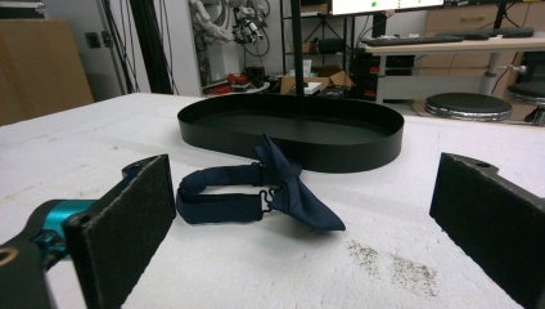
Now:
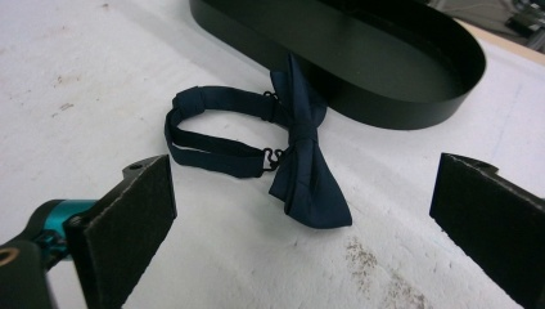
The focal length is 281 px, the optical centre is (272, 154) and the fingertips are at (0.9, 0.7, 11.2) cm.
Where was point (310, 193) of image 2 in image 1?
[303, 208]
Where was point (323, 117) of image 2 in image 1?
[300, 171]
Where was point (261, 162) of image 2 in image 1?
[260, 204]
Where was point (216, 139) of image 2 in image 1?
[219, 196]
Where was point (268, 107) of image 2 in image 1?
[256, 173]
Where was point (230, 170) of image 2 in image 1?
[235, 216]
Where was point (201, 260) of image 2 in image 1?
[223, 284]
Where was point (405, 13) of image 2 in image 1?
[340, 108]
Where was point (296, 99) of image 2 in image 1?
[276, 157]
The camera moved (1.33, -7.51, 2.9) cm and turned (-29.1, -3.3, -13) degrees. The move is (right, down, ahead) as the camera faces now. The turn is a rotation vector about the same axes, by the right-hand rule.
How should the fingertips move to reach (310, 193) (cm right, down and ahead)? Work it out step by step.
Match in image 1: (303, 208)
Lens distortion: small
With the camera's turn undone = (303, 208) rotated by (29.1, 3.3, 13) degrees = (324, 71)
Disparity in y = 71 - 193 = -122 px
Pixels from centre = 71 - 154 = -83 px
Depth = (focal length * move down - pixels from centre * move ahead) / disparity = (281 * (-7.51) - (-83) * 2.9) / (-122) = (-2110.31 - (-240.7)) / (-122) = -1869.61 / (-122) = 15.3 cm
Right of the camera = (x - centre x) * depth / focal length = (310 - 272) * 15.3 / 281 = 2.1 cm
Down from the camera = (y - centre y) * depth / focal length = (193 - 154) * 15.3 / 281 = 2.1 cm
From the fingertips = (right, down, depth) - fingertips = (2.1, 2.1, 15.3) - (0.9, 0.7, 11.2) = (1.2, 1.4, 4.1) cm
Would closing now pinch that exact spot? no
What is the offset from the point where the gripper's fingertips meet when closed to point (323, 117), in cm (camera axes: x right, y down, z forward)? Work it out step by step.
Match in image 1: (300, 171)
Lens distortion: small
With the camera's turn undone = (300, 171) rotated by (29.1, 3.3, 13) degrees = (333, 29)
Disparity in y = 29 - 117 = -88 px
Pixels from centre = 29 - 154 = -125 px
Depth = (focal length * move down - pixels from centre * move ahead) / disparity = (281 * (-7.51) - (-125) * 2.9) / (-88) = (-2110.31 - (-362.5)) / (-88) = -1747.81 / (-88) = 19.9 cm
Right of the camera = (x - centre x) * depth / focal length = (323 - 272) * 19.9 / 281 = 3.6 cm
Down from the camera = (y - centre y) * depth / focal length = (117 - 154) * 19.9 / 281 = -2.6 cm
From the fingertips = (right, down, depth) - fingertips = (3.6, -2.6, 19.9) - (0.9, 0.7, 11.2) = (2.7, -3.3, 8.7) cm
Would closing now pinch that exact spot? no
